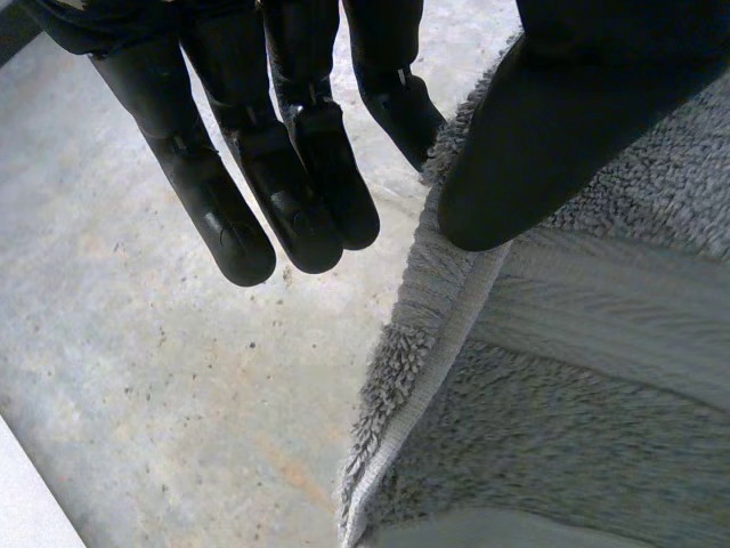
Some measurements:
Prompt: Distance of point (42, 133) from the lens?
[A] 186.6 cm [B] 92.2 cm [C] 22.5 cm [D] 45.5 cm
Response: [B] 92.2 cm

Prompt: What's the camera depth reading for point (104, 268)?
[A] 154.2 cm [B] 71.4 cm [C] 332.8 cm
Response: [B] 71.4 cm

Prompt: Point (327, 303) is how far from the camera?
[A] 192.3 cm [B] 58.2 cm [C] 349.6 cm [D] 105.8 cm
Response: [B] 58.2 cm

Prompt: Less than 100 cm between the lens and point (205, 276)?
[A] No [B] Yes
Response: [B] Yes

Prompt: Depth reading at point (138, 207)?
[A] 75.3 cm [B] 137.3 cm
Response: [A] 75.3 cm

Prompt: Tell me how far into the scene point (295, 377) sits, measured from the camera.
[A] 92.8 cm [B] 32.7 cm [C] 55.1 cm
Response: [C] 55.1 cm

